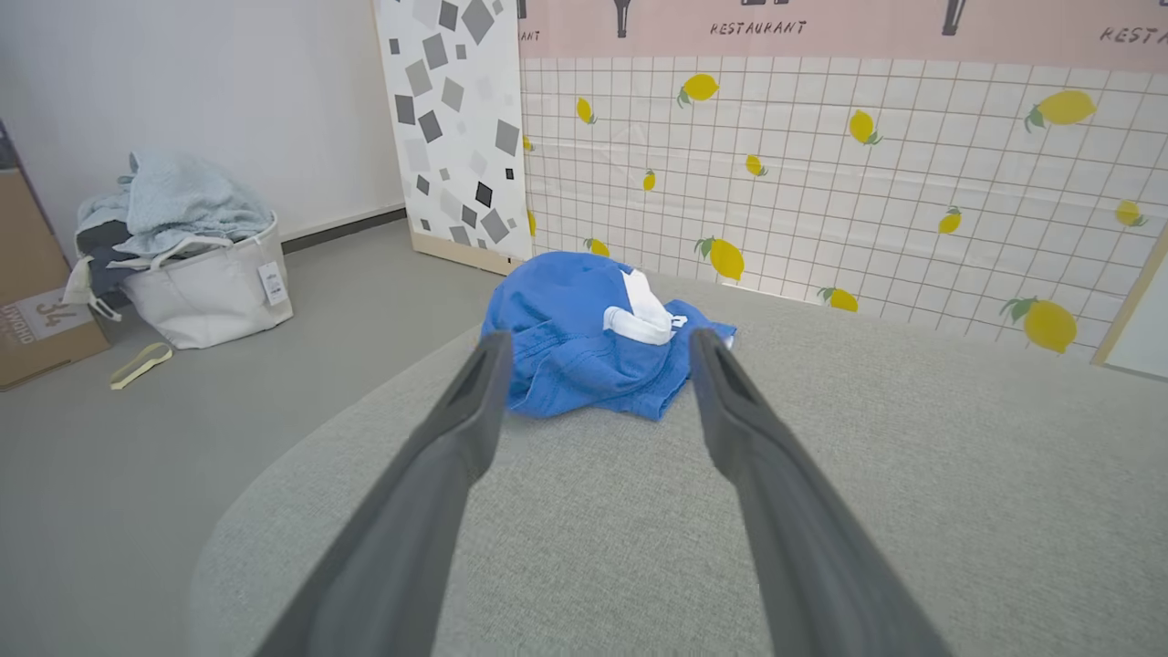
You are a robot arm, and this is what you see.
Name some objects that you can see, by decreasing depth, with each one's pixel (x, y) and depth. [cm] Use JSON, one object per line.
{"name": "white fabric basket", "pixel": [216, 297], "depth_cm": 111.6}
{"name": "blue cloth garment", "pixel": [104, 280], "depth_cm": 104.8}
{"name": "blue cloth garment", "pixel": [168, 198], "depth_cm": 103.2}
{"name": "blue cloth garment", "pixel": [557, 307], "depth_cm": 35.1}

